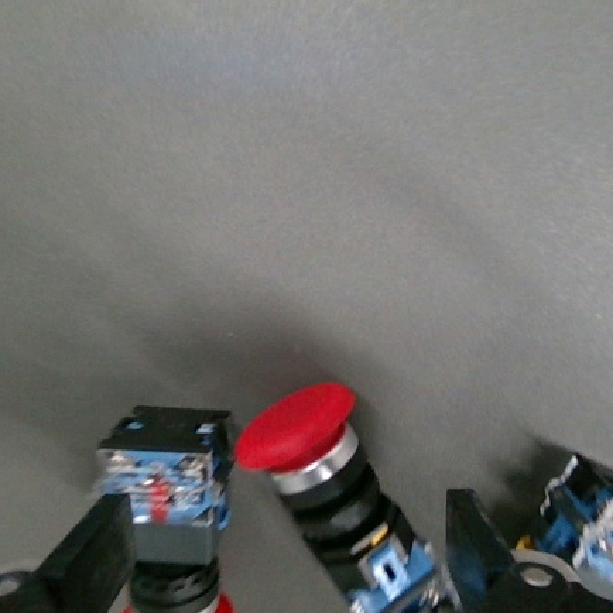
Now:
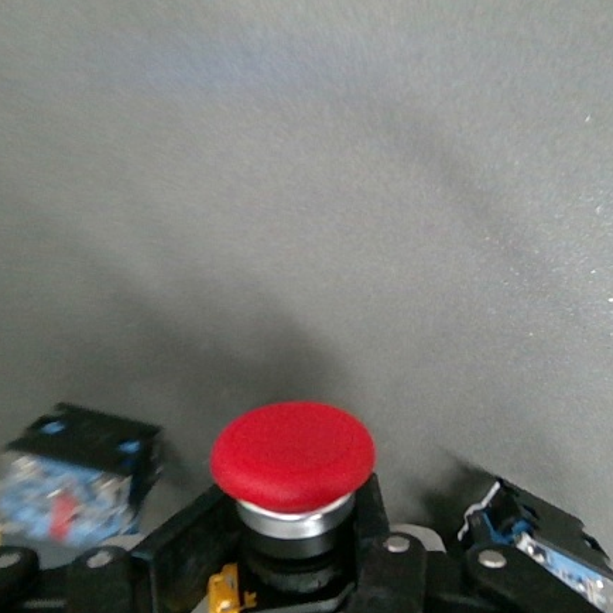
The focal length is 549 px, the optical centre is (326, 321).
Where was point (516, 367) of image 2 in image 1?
[586, 348]
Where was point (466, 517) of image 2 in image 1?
[548, 492]
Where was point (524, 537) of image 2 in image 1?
[609, 504]
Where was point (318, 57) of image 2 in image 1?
[391, 79]
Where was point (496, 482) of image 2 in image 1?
[573, 456]
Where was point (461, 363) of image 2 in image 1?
[534, 347]
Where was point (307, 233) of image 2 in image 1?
[387, 239]
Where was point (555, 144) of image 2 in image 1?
[612, 140]
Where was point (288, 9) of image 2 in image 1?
[362, 38]
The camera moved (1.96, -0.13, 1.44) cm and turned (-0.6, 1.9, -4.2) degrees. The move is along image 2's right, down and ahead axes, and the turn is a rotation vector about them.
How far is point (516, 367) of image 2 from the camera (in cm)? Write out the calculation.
Same point in image 1: (586, 348)
Lens distortion: small
Without the rotation = (586, 348) rotated by (0.6, -1.9, 4.2) degrees = (562, 360)
Shift in x = 562 - 516 = 46 px
Pixels from centre = 562 - 326 = 236 px
Depth = (focal length * move right - pixels from centre * move ahead) / shift = (549 * 1.96 - 236 * 1.44) / 46 = (1076.04 - 339.84) / 46 = 736.2 / 46 = 16.0 cm
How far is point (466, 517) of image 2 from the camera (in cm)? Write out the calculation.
Same point in image 1: (548, 492)
Lens distortion: small
Without the rotation = (548, 492) rotated by (0.6, -1.9, 4.2) degrees = (514, 499)
Shift in x = 514 - 466 = 48 px
Pixels from centre = 514 - 326 = 188 px
Depth = (focal length * move right - pixels from centre * move ahead) / shift = (549 * 1.96 - 188 * 1.44) / 48 = (1076.04 - 270.72) / 48 = 805.32 / 48 = 16.8 cm
